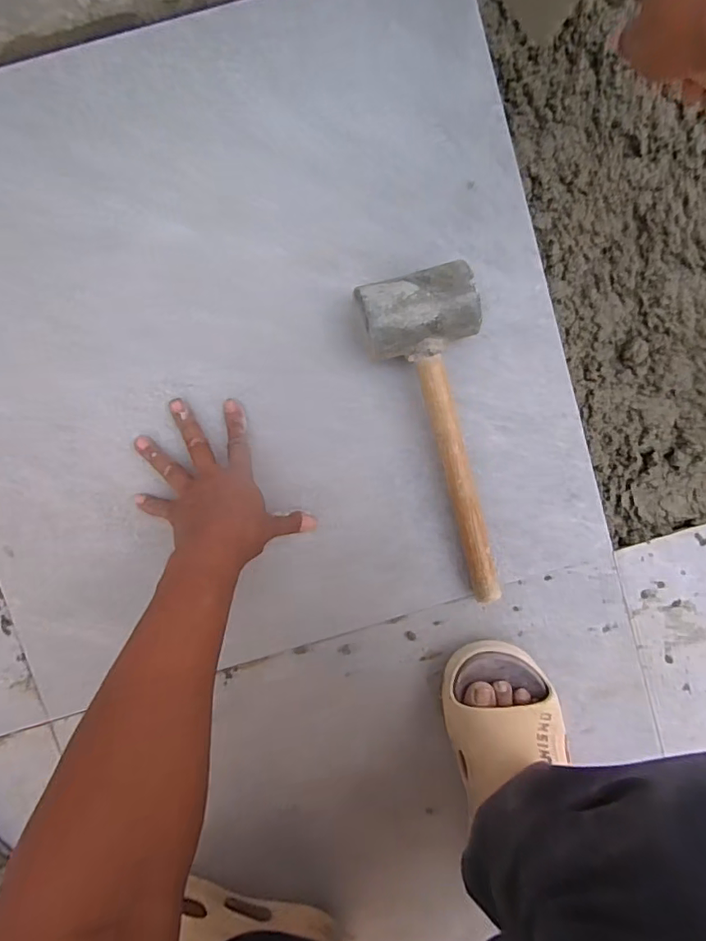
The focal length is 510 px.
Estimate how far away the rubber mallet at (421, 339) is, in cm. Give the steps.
Opposite edges: (392, 278), (498, 598)
Physical span ≈ 31.3 cm
Apparent span = √((498 − 392)² + (598 − 278)²) = 337 px
Distance from the camera = focal length × physical span / apparent span = 510 × 31.3 / 337 = 47.4 cm
